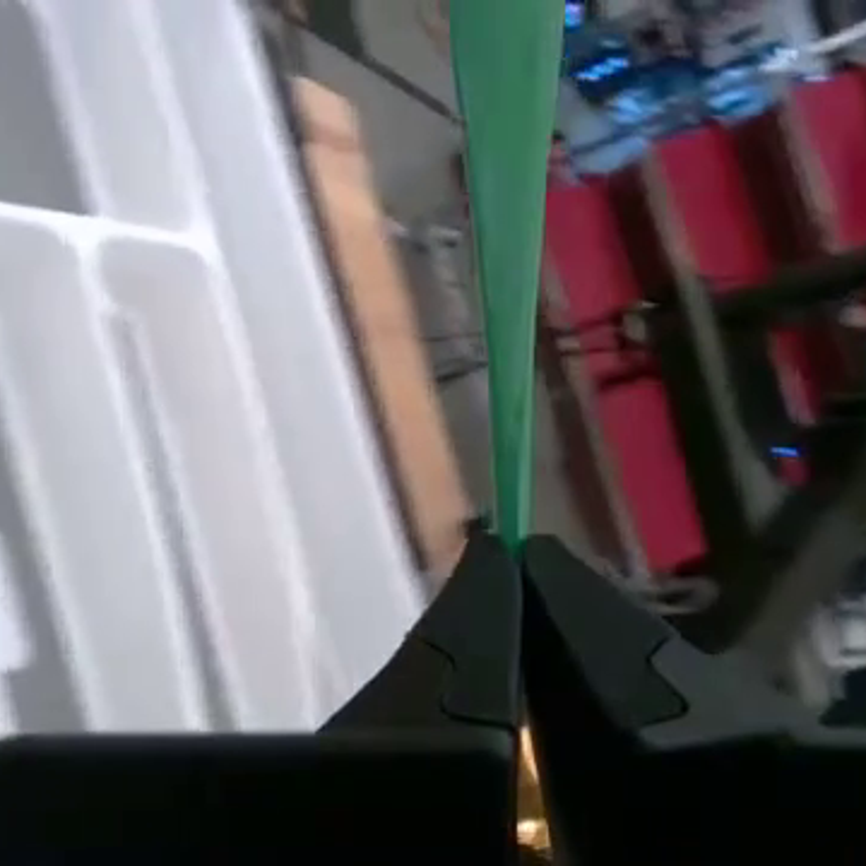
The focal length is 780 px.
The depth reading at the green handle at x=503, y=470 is 99 millimetres.
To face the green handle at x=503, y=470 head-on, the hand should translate 2 millimetres left and 18 millimetres up.
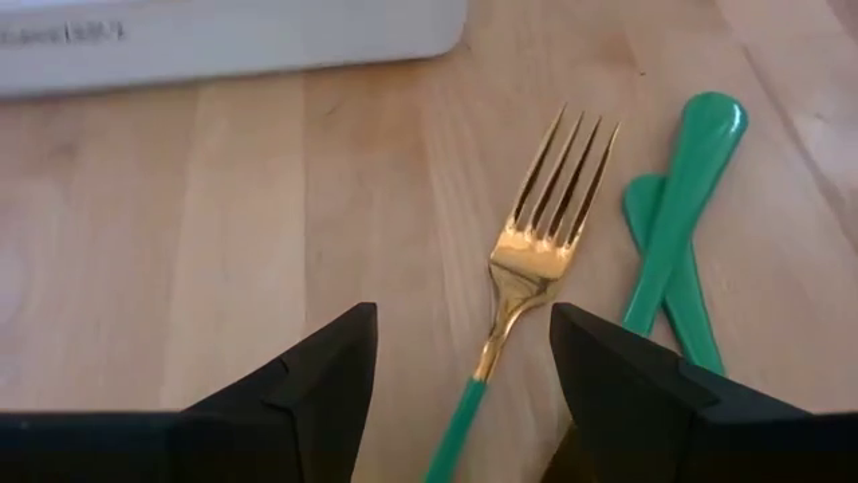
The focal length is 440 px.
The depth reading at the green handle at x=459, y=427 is 127 millimetres.
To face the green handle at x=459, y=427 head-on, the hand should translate 2 millimetres left and 38 millimetres down.
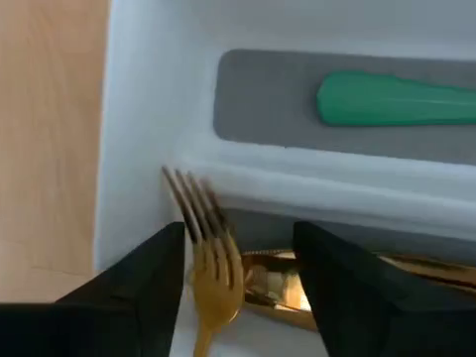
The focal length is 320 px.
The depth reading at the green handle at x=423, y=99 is 100 millimetres.
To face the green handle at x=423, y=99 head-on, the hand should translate 58 millimetres right and 44 millimetres up.
